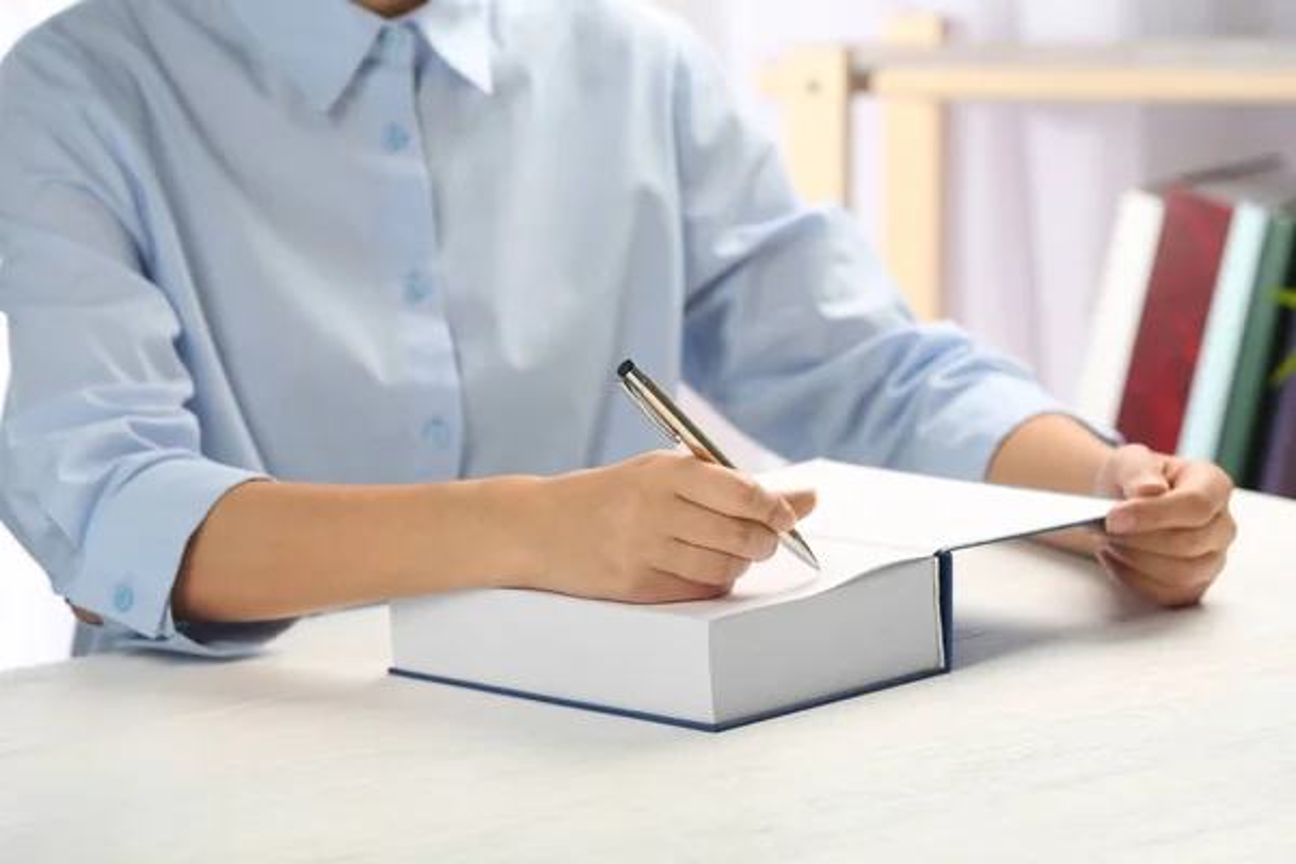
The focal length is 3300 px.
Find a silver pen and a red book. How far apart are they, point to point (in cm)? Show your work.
Silver pen: pixel (690, 437), depth ~ 160.0 cm
Red book: pixel (1173, 318), depth ~ 263.5 cm
Difference in the image plane ~ 41.0 cm
Depth difference = 263.5 - 160.0 = 103.5 cm
Straight-line distance = sqrt(difference in the image plane**2 + depth difference**2) = sqrt(41.0**2 + 103.5**2) = 111.3 cm
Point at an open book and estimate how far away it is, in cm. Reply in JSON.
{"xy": [754, 623], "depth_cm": 156.3}
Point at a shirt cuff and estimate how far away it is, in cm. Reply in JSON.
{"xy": [156, 558], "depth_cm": 173.9}
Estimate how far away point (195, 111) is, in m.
1.976
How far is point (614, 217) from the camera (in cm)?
211.5
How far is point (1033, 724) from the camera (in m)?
1.551
